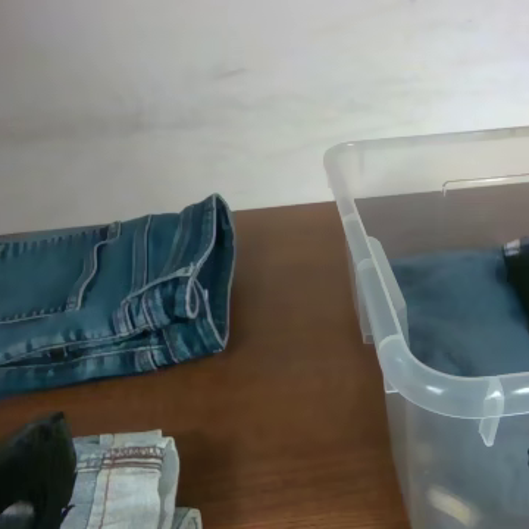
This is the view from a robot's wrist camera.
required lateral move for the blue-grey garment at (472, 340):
right
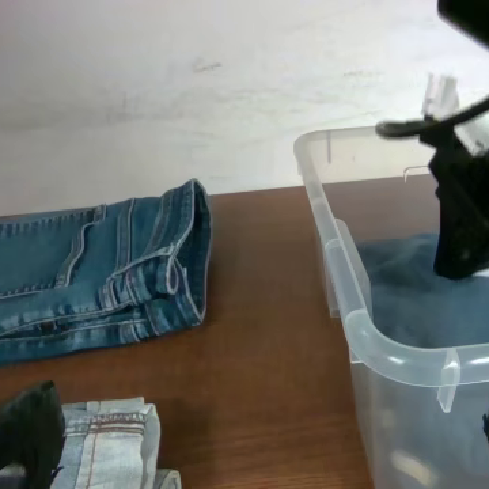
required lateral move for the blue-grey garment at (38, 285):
left
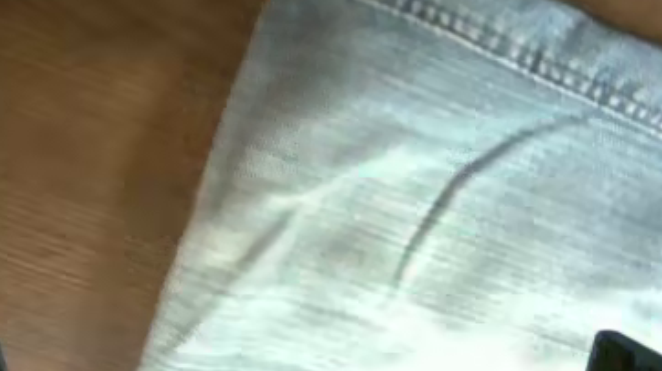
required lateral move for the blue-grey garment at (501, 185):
right
